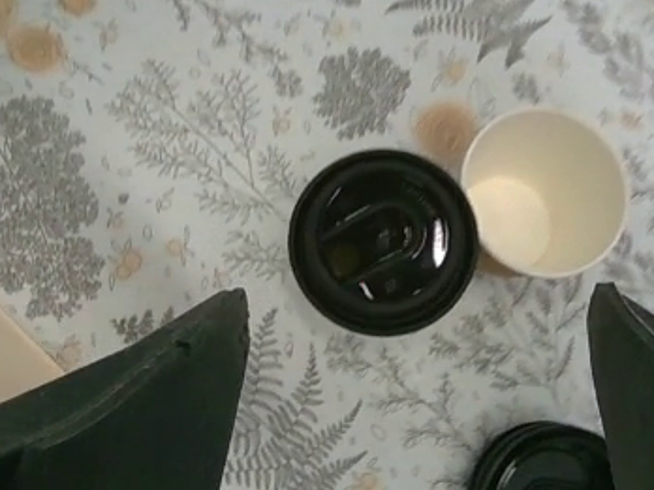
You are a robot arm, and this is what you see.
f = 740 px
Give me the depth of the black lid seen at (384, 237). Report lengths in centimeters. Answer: It's about 33.7cm away.
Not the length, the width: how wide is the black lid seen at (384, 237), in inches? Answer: It's about 3.4in across.
